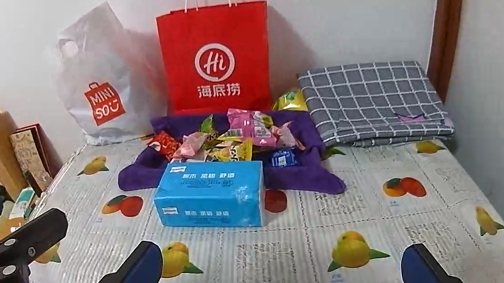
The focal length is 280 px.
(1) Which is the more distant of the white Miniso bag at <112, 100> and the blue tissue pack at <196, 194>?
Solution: The white Miniso bag, it's more distant.
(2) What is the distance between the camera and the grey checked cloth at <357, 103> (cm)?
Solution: That's 62 cm.
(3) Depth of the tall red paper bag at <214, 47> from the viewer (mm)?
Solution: Its depth is about 532 mm.
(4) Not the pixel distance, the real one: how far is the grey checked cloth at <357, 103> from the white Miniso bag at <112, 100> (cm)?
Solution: 56 cm or so.
